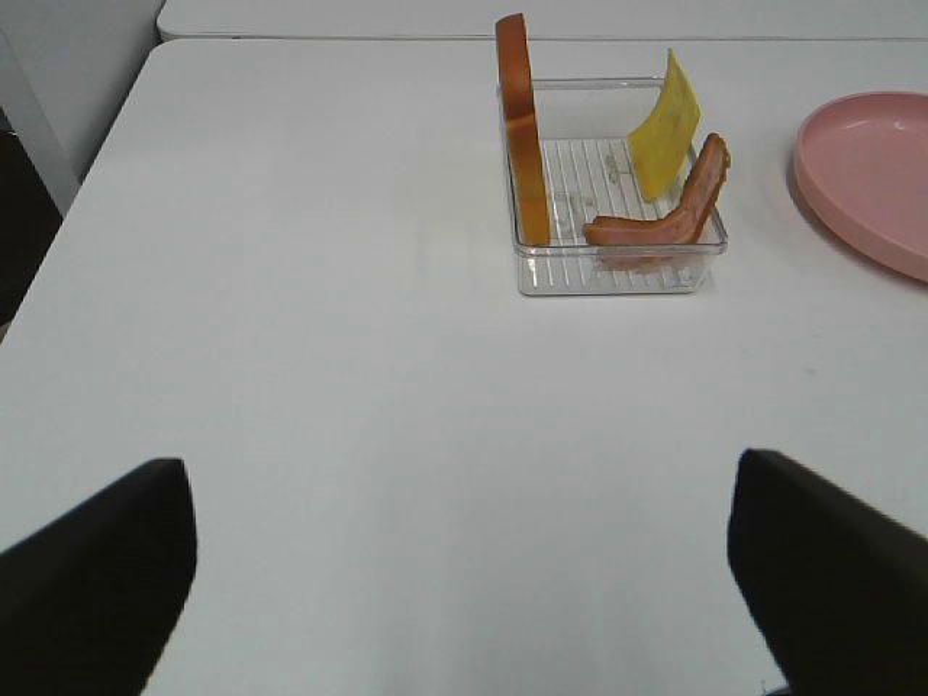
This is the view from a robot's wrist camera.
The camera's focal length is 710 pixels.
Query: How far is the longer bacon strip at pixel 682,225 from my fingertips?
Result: 413 mm.
